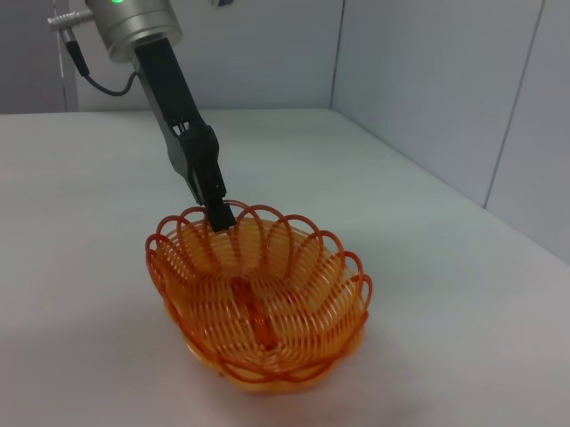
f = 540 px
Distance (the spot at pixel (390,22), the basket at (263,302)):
47.9 cm
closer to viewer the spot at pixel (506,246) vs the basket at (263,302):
The basket at (263,302)
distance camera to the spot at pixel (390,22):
69.0 cm
